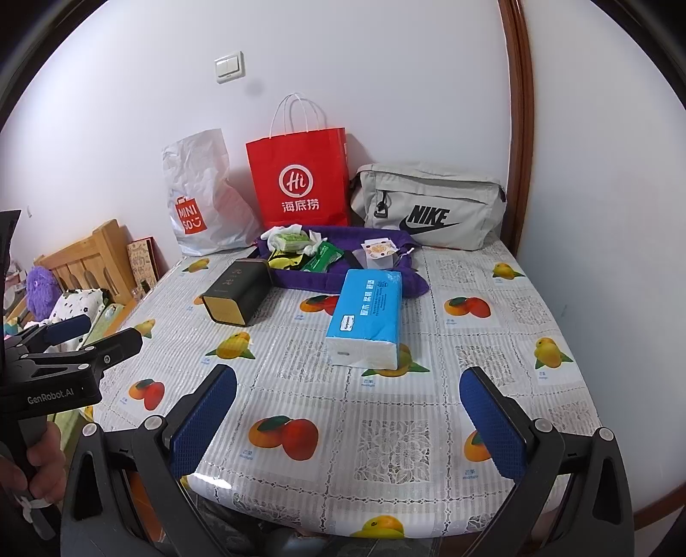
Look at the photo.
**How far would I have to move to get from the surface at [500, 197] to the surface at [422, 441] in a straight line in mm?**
596

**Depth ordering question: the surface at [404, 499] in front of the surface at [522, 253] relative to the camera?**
Yes

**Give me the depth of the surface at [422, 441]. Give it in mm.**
247

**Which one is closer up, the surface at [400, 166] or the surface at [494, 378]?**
surface at [494, 378]

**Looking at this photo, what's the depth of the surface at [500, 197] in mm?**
563

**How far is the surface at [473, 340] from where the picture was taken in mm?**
363

